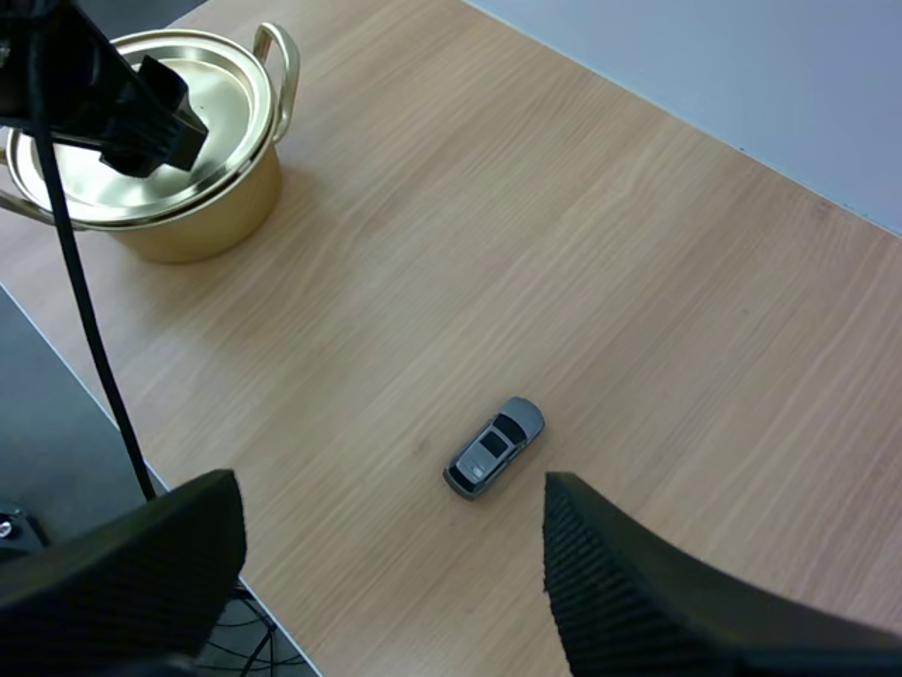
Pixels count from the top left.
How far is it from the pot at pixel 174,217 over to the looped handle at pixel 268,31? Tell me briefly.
It's about 0.145m.
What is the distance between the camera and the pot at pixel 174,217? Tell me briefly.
The pot at pixel 174,217 sits about 0.326m away.
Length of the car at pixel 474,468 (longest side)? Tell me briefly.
That's around 0.067m.
